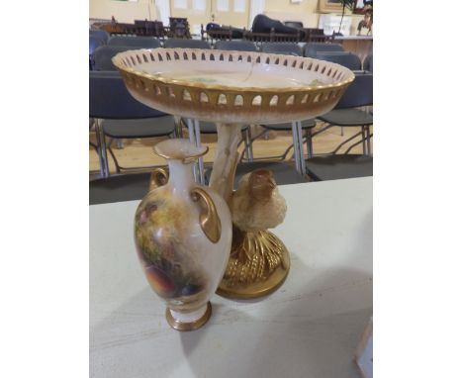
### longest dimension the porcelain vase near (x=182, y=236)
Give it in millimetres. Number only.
173

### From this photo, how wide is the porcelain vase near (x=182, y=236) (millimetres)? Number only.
89

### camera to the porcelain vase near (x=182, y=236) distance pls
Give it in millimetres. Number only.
382

